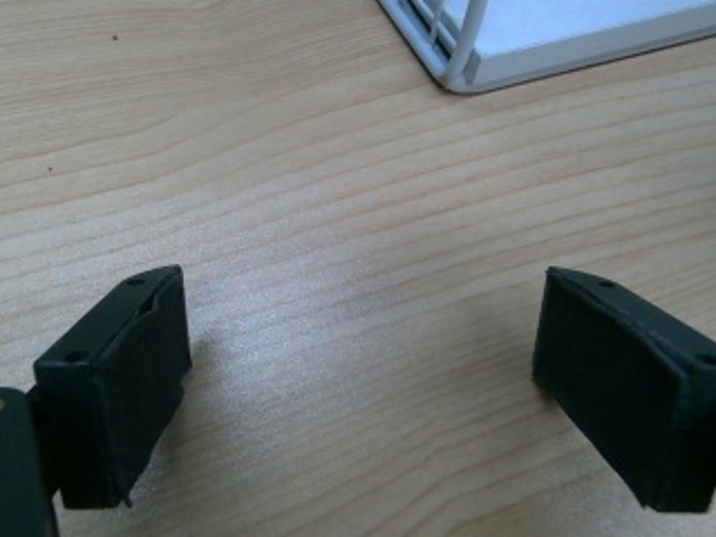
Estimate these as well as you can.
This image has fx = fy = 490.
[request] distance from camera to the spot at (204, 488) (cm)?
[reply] 9.0
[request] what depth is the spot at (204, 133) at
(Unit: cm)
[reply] 13.3
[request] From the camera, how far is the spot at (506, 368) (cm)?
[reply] 10.7
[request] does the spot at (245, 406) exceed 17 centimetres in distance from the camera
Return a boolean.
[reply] false
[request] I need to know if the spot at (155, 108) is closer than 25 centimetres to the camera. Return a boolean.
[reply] true
